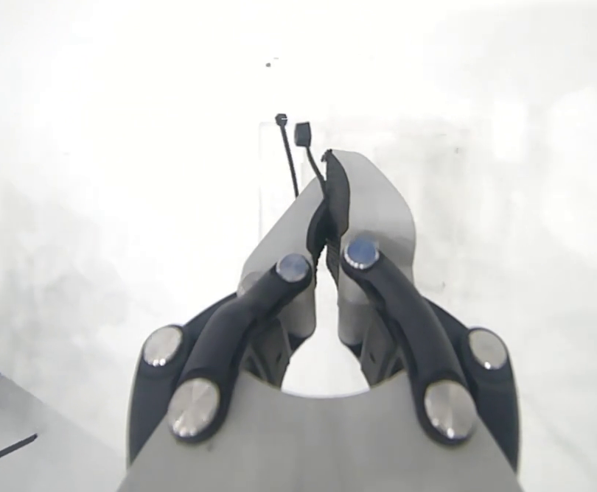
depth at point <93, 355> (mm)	345
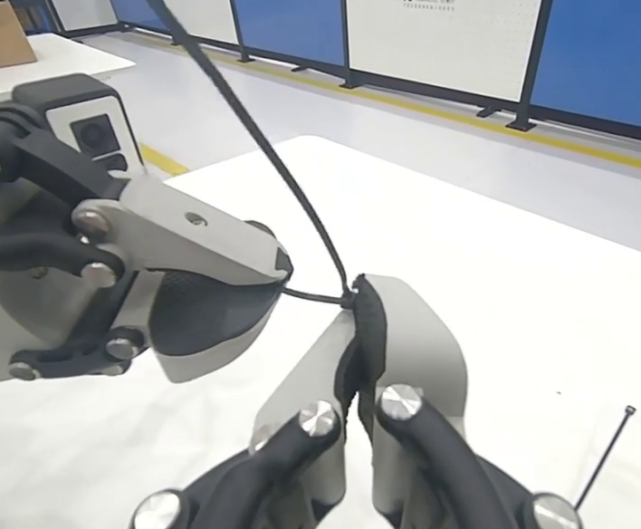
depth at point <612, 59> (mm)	1873
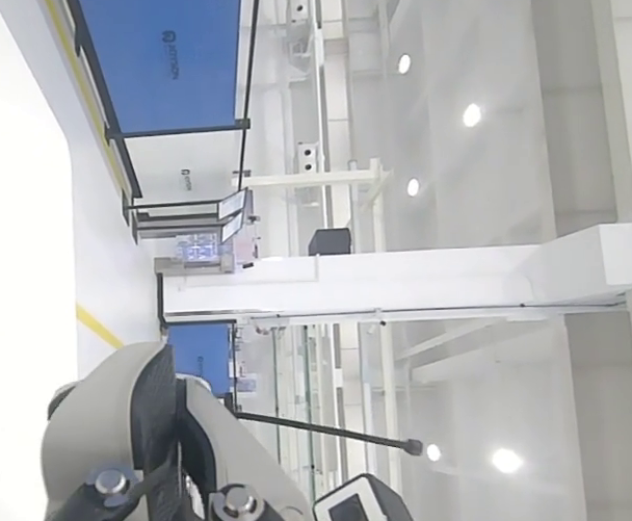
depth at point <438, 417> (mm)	4905
